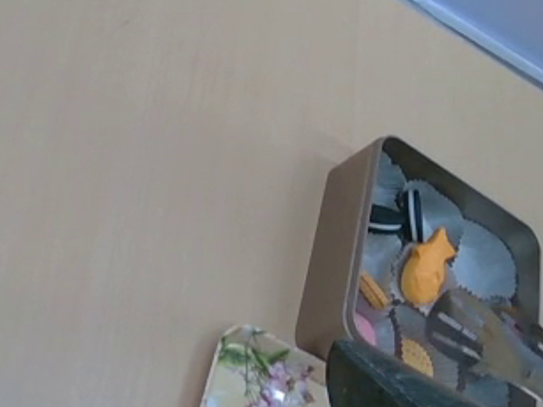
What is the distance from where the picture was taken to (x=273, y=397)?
454 millimetres

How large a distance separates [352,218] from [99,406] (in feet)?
0.738

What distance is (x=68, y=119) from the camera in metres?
0.449

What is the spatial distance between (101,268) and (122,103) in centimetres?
12.5

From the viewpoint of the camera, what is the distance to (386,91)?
662mm

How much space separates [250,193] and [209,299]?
0.095 meters

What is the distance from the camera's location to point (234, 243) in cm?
49.0

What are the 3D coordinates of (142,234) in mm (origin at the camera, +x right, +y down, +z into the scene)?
(-85, 20, 448)

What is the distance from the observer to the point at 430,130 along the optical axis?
0.678 m

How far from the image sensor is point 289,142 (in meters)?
0.563

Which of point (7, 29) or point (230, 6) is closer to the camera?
point (7, 29)

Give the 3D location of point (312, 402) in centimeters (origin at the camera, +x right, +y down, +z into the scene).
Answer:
(2.8, 13.7, 47.2)

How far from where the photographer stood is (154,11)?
1.750ft

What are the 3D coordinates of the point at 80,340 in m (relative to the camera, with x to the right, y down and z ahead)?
(-0.113, 0.081, 0.393)

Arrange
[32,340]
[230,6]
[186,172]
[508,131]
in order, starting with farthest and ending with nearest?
[508,131]
[230,6]
[186,172]
[32,340]

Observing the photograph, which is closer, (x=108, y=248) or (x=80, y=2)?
(x=108, y=248)

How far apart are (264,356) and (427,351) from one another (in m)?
0.133

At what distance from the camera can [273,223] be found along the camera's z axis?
51.8 centimetres

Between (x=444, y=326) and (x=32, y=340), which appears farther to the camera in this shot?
(x=444, y=326)

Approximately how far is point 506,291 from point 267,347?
9.35 inches

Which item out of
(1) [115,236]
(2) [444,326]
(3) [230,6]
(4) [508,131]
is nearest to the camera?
(1) [115,236]

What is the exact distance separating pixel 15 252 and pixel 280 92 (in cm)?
27.0

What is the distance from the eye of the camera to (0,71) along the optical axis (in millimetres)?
435
